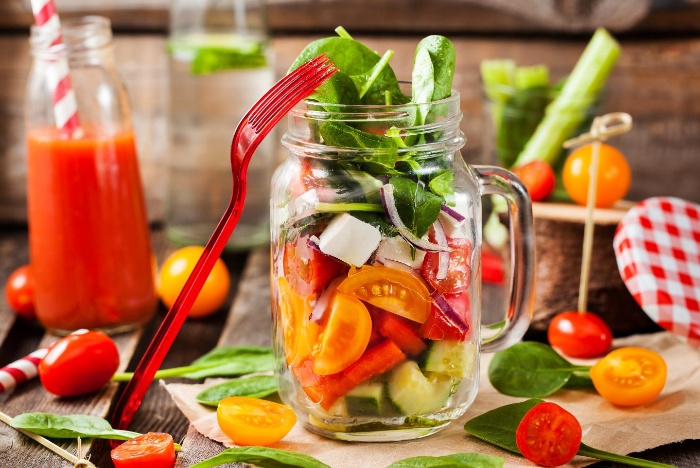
Operator: How do the wooden skewer at (x=596, y=138) and the halved cherry tomato at (x=389, y=291) compare, which is closer to the camera?
Robot: The halved cherry tomato is closer.
Operator: How far away from the viewer does the glass mason jar at (x=385, y=270) sit?
Robot: I'd say 52.8 centimetres.
Operator: Do you think the red plastic fork at (x=226, y=226) or the halved cherry tomato at (x=389, y=291) is bigger in real life?
Robot: I think the red plastic fork.
